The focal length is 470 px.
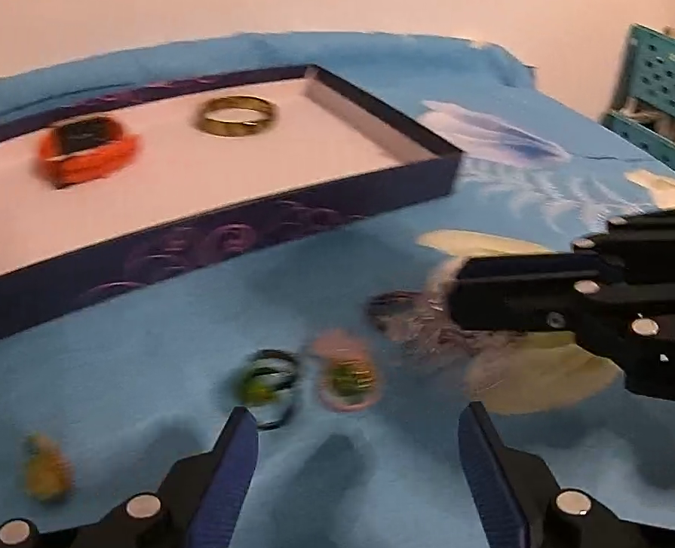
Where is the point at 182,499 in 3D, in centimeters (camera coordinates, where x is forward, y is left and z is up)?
(7.8, 3.0, -4.3)

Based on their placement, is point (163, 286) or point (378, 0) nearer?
point (163, 286)

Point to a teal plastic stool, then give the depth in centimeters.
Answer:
(670, 90), 73.8 centimeters

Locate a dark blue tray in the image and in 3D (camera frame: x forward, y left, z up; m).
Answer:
(203,255), at (0.207, 0.062, 0.009)

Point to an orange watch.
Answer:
[87, 152]

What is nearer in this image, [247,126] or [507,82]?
[247,126]

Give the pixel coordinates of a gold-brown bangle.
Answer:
(237, 115)

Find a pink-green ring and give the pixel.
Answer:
(345,378)

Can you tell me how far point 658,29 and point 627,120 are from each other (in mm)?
302

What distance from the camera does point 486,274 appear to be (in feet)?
0.498

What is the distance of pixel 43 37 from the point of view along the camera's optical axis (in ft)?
1.000

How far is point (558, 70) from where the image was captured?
0.712 metres

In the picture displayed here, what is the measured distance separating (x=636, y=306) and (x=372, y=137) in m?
0.266

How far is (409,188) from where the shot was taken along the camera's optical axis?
10.40 inches

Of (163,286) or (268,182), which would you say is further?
(268,182)

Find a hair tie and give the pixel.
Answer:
(265, 386)

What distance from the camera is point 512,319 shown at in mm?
141

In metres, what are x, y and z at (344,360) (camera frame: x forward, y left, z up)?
(0.175, -0.003, -0.033)

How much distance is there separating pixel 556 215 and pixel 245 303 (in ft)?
0.720

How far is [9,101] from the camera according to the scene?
0.990 ft

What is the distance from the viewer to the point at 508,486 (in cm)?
7.8

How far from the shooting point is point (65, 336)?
170mm

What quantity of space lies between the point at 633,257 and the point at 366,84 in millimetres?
364
